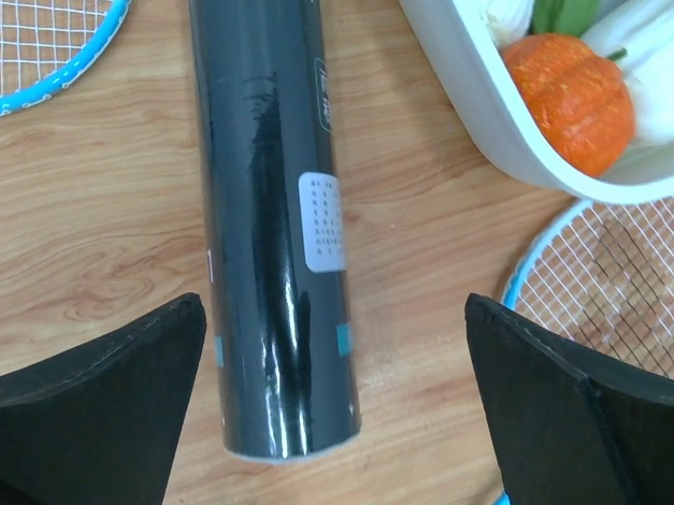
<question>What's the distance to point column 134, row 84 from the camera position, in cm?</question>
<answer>24.9 centimetres</answer>
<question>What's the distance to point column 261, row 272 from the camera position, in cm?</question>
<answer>19.6 centimetres</answer>
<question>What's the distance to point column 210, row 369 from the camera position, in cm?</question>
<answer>24.8 centimetres</answer>
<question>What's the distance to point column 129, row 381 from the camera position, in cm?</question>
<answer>9.9 centimetres</answer>
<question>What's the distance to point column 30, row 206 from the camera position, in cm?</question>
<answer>23.6 centimetres</answer>
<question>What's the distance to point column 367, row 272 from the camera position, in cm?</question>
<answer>26.7 centimetres</answer>
